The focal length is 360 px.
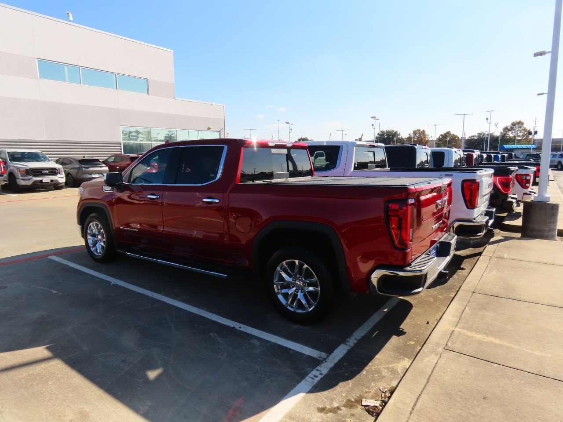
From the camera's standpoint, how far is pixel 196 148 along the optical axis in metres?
4.66

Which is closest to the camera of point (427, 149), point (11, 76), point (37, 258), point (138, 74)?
point (37, 258)

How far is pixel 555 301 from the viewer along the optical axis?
4.30 meters

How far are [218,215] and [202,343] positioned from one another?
1.41 m

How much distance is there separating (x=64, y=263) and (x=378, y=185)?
5.42 metres

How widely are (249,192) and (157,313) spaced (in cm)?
177

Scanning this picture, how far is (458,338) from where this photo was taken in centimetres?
352

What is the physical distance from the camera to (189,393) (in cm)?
281

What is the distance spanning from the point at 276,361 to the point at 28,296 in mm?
3506

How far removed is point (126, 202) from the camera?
530 cm

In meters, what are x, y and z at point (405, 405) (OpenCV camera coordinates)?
(0.89, 1.40, 2.62)

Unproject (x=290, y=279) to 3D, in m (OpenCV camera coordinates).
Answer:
(0.10, 0.72, 3.83)

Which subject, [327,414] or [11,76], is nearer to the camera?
[327,414]

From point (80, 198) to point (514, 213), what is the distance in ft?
26.9

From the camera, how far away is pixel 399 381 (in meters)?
2.93

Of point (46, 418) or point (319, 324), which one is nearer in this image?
point (46, 418)

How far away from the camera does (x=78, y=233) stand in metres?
8.33

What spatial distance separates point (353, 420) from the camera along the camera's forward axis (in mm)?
2533

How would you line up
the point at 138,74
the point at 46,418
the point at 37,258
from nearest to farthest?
the point at 46,418 → the point at 37,258 → the point at 138,74

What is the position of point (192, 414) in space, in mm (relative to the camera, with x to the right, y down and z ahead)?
(-632, 1446, 2582)

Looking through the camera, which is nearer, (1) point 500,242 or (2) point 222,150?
(2) point 222,150

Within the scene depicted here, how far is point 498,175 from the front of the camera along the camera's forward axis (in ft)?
22.4

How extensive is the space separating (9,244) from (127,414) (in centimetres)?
640
